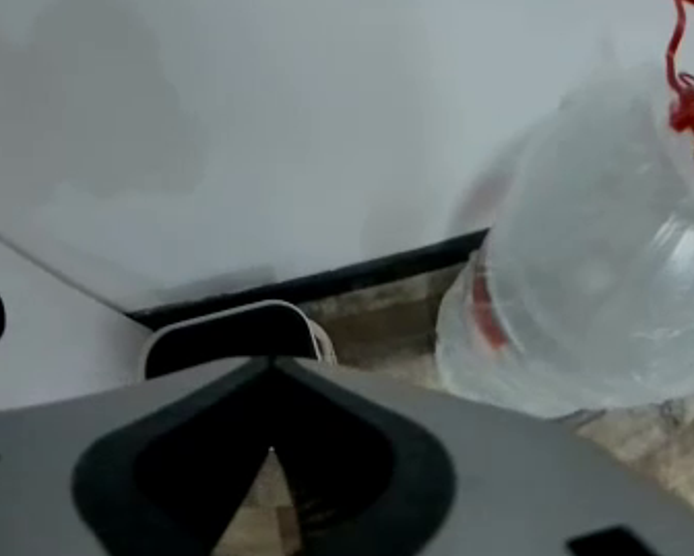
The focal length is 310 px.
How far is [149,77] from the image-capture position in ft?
0.556

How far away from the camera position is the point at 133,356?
524 millimetres

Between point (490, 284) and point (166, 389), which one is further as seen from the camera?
point (490, 284)

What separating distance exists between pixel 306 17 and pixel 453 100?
6.52 inches

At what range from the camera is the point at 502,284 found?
31.9cm

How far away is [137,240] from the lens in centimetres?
34.2

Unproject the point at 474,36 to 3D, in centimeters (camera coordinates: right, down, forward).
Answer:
(11.9, -19.2, 21.3)

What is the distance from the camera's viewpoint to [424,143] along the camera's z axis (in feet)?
1.036

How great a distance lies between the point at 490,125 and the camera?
31.3 centimetres

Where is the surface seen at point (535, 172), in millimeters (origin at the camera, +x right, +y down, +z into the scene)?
(188, -92, 284)

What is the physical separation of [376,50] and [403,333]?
47.6 cm

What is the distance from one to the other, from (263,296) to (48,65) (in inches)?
18.50

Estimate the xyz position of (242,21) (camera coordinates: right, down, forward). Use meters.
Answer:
(-0.064, -0.173, 0.158)

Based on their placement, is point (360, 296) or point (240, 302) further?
point (360, 296)

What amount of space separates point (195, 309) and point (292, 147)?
403 mm

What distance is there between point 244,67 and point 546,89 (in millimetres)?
313

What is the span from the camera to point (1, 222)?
23.5 cm

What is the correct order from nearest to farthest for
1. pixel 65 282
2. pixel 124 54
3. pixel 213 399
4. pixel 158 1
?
pixel 213 399 → pixel 158 1 → pixel 124 54 → pixel 65 282

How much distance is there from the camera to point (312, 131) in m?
0.265

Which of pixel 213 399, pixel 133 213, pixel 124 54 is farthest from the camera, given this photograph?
pixel 133 213

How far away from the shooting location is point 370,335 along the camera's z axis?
1.946 feet

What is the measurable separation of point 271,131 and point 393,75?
11.8cm
